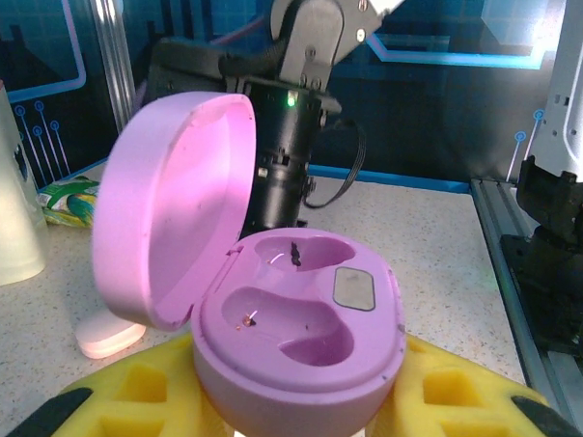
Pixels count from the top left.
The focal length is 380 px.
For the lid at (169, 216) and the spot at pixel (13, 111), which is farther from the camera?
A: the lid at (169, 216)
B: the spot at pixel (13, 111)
B
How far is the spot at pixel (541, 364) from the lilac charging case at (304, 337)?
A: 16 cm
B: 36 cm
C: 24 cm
B
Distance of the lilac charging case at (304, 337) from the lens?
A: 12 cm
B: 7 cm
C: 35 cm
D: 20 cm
B
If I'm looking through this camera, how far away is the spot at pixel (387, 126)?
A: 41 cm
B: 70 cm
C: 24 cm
B
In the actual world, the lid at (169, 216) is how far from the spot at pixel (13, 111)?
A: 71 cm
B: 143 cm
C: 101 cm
A
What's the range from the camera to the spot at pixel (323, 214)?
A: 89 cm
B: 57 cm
B
